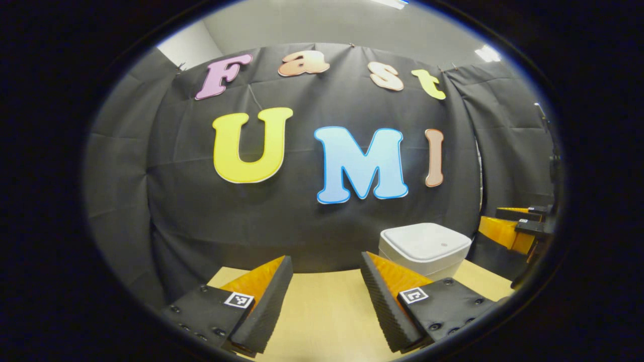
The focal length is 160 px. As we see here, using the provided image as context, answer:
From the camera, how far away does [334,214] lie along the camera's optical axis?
23.00 inches

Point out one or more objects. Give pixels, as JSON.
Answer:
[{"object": "light wooden table", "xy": [327, 311]}]

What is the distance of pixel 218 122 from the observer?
1.685 feet

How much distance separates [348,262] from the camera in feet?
1.985

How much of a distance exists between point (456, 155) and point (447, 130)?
0.143 meters

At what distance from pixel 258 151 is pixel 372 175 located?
1.417 ft

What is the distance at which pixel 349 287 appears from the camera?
0.497 metres

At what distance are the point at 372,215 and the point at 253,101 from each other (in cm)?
69.3

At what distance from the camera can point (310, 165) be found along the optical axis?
567 mm

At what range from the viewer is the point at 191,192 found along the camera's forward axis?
0.524 meters

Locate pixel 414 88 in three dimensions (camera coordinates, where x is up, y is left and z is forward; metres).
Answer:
(0.532, -0.441, 0.532)

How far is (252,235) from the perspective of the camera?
1.859 feet

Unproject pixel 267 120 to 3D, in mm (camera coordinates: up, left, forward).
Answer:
(283, 205, 536)

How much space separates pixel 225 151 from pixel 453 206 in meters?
1.064

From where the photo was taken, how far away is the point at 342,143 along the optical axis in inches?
22.18
